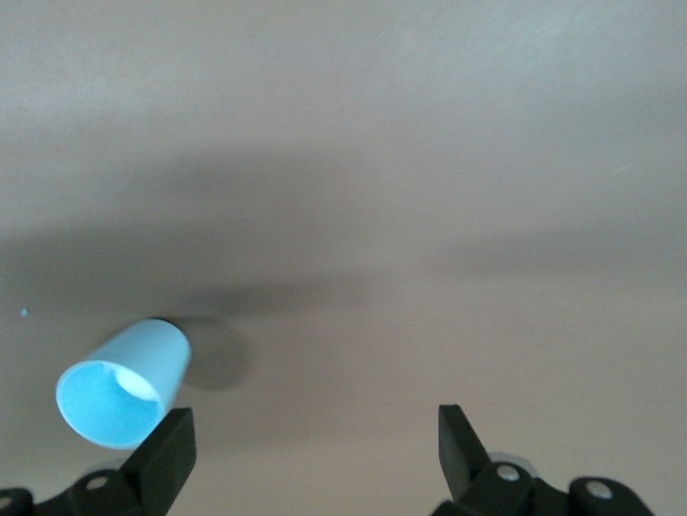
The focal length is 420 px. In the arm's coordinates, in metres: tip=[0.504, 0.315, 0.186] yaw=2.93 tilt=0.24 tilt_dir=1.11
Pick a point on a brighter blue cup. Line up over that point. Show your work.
Brighter blue cup: pixel (113, 397)
Where the gripper would land: (343, 255)
Gap right in the picture ≈ -0.175 m
Gap up in the picture ≈ -0.095 m
Picture right, in the arm's axes = (cos(yaw), sin(yaw)) = (cos(2.93), sin(2.93)) = (-0.978, 0.210)
Picture up, in the arm's axes = (-sin(yaw), cos(yaw)) = (-0.210, -0.978)
Move = gap right × picture right + gap up × picture up = -0.175 × (-0.978, 0.210) + (-0.095) × (-0.210, -0.978) = (0.191, 0.056) m
Target = tip + move = (0.504, 0.315) + (0.191, 0.056) = (0.695, 0.371) m
Length of the move = √(0.191² + 0.056²) = 0.199 m
Lined up already (within 0.02 m)? 0.199 ≥ 0.02, so no
